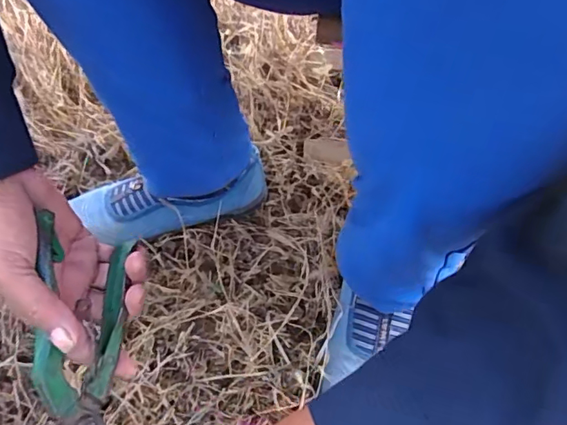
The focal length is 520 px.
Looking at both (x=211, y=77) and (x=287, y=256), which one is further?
(x=287, y=256)

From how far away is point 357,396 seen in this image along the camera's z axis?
0.24 meters

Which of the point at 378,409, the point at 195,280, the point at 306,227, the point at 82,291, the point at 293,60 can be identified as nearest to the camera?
the point at 378,409

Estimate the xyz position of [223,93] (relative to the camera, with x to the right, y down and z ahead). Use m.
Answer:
(-0.052, -0.102, 0.455)

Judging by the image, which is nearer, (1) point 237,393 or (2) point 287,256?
(1) point 237,393

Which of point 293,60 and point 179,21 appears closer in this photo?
point 179,21

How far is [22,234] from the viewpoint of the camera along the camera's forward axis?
31.2 cm

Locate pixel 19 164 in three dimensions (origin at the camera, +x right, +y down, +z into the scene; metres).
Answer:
(-0.172, -0.031, 0.343)

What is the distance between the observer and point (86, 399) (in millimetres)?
336

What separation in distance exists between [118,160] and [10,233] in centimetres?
35.5

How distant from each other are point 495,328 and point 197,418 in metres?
0.28

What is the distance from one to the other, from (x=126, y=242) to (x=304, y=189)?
20.6 centimetres

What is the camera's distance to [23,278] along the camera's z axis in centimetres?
30.2

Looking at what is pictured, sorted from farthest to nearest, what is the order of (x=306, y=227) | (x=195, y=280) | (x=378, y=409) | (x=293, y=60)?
1. (x=293, y=60)
2. (x=306, y=227)
3. (x=195, y=280)
4. (x=378, y=409)

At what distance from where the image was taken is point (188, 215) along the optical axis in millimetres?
543

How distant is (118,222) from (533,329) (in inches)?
16.29

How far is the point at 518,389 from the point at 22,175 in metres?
0.31

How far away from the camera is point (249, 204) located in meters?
0.59

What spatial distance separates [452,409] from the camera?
0.706ft

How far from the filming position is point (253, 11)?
0.72m

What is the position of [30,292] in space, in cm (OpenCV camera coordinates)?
(-14.8, 4.7, 30.2)

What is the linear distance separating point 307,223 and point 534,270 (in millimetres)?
364

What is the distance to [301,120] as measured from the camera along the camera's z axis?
2.264ft
